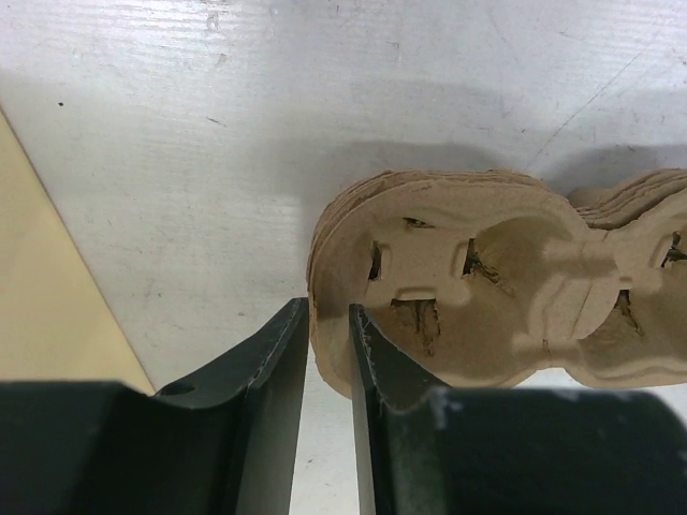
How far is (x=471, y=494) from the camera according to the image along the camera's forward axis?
0.029m

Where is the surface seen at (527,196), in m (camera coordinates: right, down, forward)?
(0.063, -0.022, 0.141)

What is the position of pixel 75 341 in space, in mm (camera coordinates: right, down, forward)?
(-118, 35, 186)

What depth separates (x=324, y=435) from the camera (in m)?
0.282

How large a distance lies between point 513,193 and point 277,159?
100 millimetres

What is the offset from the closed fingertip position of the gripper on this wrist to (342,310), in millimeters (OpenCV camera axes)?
(6, 2, 21)

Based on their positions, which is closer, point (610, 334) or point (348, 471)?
point (610, 334)

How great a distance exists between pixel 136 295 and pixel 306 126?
4.75 inches

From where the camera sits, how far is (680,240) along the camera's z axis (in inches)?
7.69

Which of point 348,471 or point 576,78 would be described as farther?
point 348,471

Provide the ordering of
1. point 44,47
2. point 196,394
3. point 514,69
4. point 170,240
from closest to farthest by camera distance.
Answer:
point 196,394, point 44,47, point 514,69, point 170,240

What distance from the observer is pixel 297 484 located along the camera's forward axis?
0.307 m

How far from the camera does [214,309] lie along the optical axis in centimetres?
22.2

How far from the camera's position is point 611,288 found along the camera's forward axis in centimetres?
16.3

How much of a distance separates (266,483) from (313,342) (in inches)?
3.59

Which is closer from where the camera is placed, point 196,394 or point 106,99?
point 196,394

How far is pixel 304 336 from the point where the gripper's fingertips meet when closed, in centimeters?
1.7

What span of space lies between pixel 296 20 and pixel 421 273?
115 millimetres

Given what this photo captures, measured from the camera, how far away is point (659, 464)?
0.030m

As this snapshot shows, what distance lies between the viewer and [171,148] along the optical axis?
179mm

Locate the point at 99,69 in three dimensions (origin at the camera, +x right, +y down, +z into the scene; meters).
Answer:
(-0.093, -0.074, 0.161)

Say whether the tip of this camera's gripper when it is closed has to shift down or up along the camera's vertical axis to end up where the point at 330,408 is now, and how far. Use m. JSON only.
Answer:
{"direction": "down", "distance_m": 0.076}

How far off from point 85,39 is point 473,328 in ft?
0.641

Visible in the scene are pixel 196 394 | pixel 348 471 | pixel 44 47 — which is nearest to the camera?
pixel 196 394

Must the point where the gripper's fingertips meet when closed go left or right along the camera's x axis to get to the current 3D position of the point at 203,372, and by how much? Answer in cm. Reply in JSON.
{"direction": "left", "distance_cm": 2.3}

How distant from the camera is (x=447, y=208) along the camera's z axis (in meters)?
0.145
